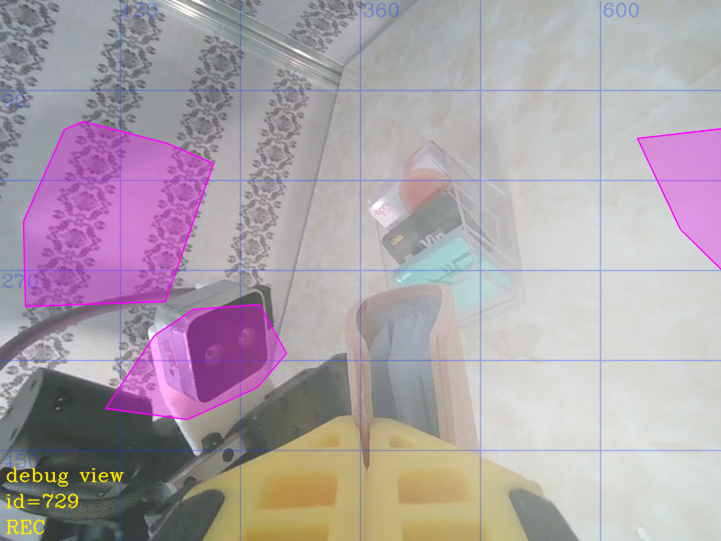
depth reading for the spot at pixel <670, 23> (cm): 26.9
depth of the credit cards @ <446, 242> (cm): 32.3
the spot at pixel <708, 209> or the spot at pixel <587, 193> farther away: spot at pixel <587, 193>
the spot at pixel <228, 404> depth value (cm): 21.3
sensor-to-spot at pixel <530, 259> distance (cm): 32.1
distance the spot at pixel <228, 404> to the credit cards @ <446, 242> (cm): 18.8
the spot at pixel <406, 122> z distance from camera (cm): 54.4
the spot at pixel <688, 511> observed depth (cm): 20.3
